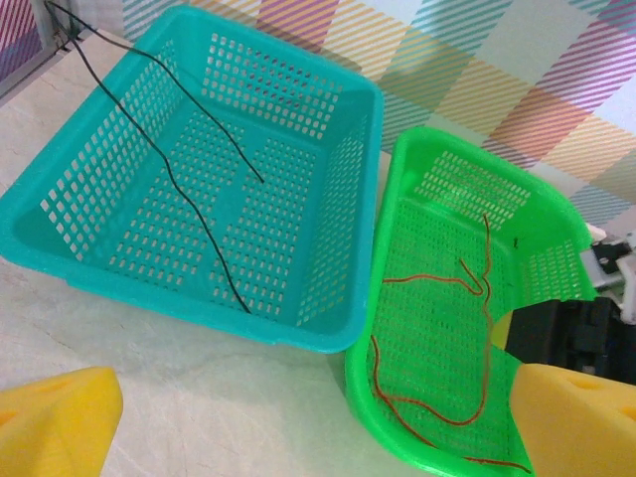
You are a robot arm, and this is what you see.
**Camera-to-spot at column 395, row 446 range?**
10.2 inches

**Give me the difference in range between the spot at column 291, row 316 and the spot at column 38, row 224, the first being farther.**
4.4 inches

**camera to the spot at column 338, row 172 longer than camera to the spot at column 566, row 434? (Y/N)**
Y

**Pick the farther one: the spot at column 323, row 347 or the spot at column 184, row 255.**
the spot at column 184, row 255

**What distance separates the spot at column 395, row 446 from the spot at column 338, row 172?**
11.7 inches

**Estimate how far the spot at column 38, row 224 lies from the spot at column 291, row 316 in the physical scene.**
8.8 inches

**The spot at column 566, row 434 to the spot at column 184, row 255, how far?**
14.0 inches

